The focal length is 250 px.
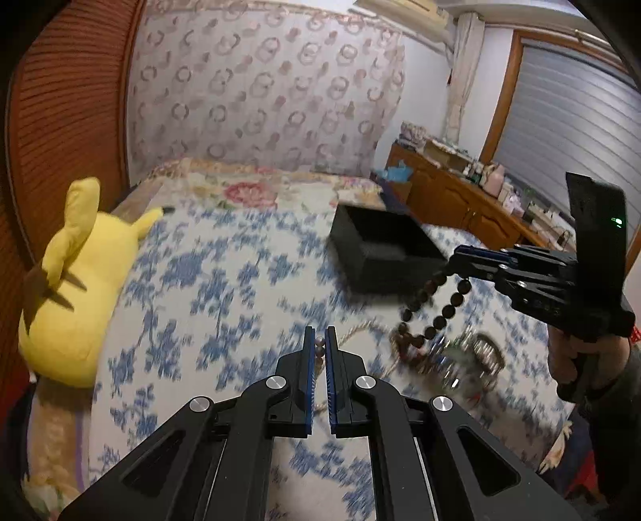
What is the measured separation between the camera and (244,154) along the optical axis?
1.82 meters

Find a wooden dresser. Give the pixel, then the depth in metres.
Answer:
(460, 200), 1.455 metres

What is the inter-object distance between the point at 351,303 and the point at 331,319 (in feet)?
0.12

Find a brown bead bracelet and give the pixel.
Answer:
(436, 308)

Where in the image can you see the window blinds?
(568, 120)

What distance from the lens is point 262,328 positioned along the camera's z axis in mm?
223

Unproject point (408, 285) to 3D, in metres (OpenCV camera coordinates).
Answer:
(0.111, 0.016, 0.294)

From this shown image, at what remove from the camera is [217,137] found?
164.3 cm

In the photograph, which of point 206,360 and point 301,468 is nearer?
point 301,468

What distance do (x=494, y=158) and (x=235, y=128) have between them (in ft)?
7.04

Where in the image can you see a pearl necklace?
[319, 342]

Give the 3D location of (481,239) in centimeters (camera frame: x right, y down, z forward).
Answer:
(102.8, -21.0, 132.2)

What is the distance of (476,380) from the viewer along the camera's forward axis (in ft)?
0.71

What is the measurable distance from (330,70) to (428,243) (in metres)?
1.98

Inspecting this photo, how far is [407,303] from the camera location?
0.968ft

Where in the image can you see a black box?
[384,256]

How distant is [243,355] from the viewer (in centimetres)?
19.7

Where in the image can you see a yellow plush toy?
(76, 289)

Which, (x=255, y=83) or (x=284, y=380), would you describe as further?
(x=255, y=83)

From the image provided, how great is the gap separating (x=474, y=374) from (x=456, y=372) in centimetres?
2.6

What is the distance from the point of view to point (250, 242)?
1.050 feet

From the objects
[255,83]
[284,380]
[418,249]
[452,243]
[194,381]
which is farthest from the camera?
[255,83]

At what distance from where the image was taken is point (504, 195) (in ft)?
4.27
